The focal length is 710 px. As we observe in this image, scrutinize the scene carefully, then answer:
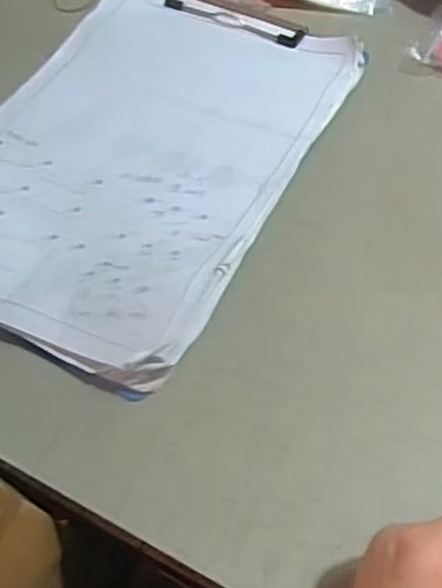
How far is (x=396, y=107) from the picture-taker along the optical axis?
494 millimetres

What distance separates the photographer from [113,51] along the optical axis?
540mm

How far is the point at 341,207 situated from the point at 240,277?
0.269 ft

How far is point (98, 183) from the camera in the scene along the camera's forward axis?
0.474m

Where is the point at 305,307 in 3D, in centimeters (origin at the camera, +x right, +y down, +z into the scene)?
(5.1, 0.8, 41.9)

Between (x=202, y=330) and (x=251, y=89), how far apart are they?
0.603ft

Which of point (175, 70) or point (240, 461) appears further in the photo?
point (175, 70)

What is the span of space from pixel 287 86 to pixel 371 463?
0.267m

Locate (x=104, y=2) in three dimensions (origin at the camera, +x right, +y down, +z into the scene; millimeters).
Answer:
(-86, -221, 564)

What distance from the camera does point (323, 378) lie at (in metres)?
0.393

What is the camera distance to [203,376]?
40.6 centimetres

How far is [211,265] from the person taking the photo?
0.419 meters

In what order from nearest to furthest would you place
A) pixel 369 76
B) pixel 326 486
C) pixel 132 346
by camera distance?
1. pixel 326 486
2. pixel 132 346
3. pixel 369 76

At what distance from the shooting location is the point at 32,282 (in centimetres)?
43.7

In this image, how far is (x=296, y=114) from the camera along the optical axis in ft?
1.569

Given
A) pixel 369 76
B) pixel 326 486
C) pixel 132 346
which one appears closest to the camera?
pixel 326 486

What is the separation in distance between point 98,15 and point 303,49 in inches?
6.34

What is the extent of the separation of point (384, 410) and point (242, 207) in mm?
154

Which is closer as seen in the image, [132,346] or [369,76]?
[132,346]

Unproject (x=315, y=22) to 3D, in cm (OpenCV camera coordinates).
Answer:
(7.4, -20.9, 54.5)

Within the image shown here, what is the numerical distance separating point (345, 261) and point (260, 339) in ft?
0.242

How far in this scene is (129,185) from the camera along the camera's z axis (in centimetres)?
46.9
